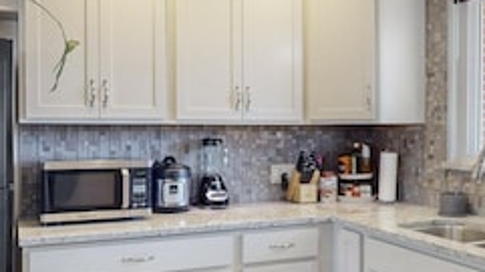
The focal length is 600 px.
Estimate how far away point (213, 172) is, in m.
3.336
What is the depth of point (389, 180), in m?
3.496
